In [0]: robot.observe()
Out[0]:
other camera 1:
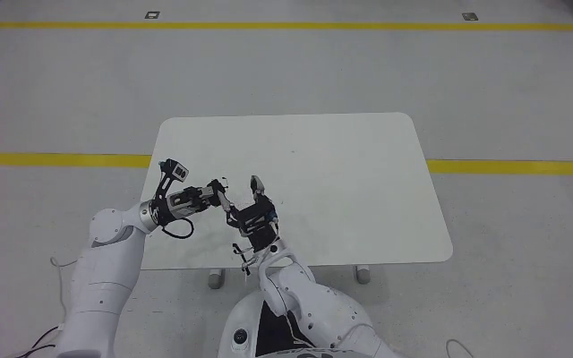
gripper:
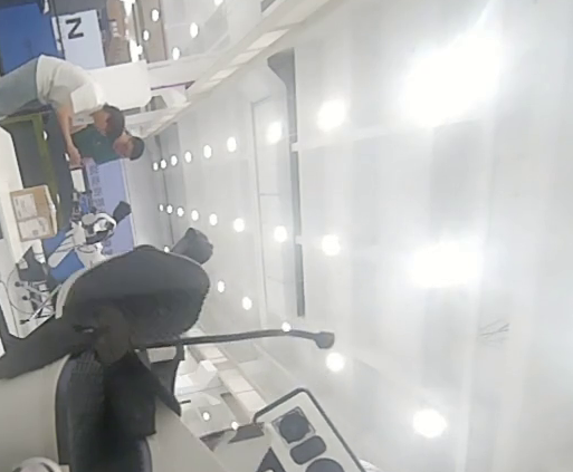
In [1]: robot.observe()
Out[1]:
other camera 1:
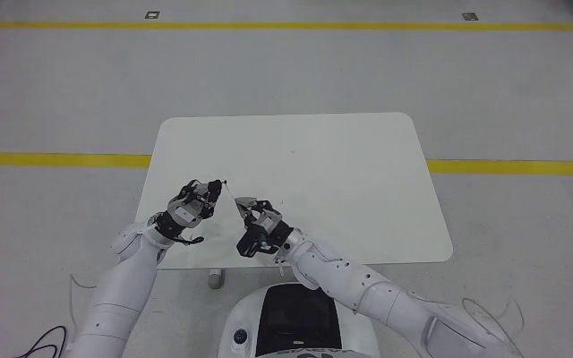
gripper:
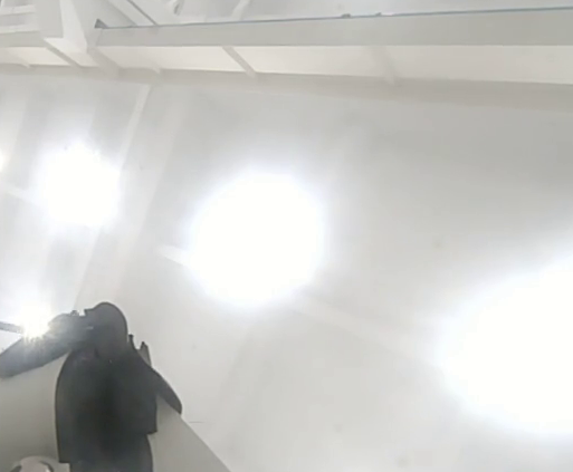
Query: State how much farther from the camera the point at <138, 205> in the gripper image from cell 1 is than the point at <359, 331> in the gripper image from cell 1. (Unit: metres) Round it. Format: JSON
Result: {"answer_m": 0.8}
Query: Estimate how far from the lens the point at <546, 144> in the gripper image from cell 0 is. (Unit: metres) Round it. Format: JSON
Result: {"answer_m": 5.2}
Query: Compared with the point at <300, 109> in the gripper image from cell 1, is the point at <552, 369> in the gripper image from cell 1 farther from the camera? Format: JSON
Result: {"answer": false}
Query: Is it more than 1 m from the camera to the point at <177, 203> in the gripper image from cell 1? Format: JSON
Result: {"answer": true}
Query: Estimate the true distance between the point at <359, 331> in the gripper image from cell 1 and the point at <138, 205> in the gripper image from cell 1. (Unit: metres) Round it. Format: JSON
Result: {"answer_m": 1.7}
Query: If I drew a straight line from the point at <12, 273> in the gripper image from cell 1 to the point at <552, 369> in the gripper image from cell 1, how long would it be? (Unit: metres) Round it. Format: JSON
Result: {"answer_m": 3.9}
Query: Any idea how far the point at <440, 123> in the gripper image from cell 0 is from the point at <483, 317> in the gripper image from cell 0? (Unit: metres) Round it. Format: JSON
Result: {"answer_m": 1.9}
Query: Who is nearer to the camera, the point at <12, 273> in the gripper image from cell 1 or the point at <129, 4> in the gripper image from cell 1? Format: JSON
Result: {"answer": "point at <129, 4> in the gripper image from cell 1"}
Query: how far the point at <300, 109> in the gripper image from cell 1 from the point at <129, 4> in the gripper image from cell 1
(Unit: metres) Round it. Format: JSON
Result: {"answer_m": 1.2}
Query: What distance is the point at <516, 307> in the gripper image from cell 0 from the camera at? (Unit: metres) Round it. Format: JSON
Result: {"answer_m": 5.2}
